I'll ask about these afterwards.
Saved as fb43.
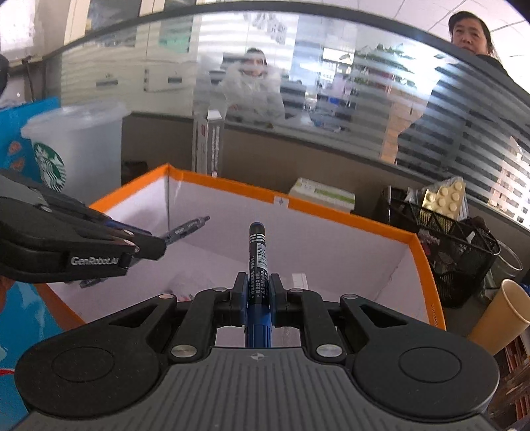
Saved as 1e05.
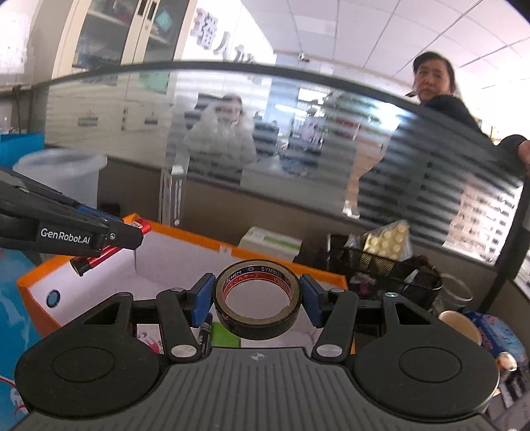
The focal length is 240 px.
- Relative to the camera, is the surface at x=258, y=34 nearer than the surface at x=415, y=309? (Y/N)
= N.
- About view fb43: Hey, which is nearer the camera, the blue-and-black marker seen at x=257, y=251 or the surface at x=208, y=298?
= surface at x=208, y=298
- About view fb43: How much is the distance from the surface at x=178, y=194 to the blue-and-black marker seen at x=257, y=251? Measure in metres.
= 0.162
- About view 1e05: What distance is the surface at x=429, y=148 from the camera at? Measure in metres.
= 0.320
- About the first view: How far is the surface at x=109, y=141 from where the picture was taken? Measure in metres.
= 0.260
